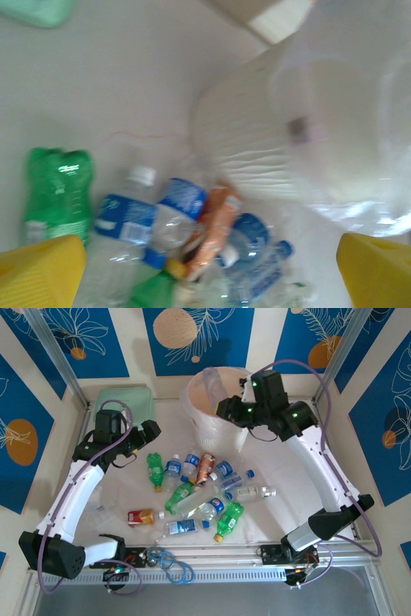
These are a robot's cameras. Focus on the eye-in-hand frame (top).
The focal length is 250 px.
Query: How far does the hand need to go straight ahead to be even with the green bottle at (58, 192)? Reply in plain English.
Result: The forward offset of the green bottle at (58, 192) from the gripper's fingertips along the gripper's pointing direction is 12.5 centimetres.
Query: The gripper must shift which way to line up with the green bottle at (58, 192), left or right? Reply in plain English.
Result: The side of the gripper that the green bottle at (58, 192) is on is the left.
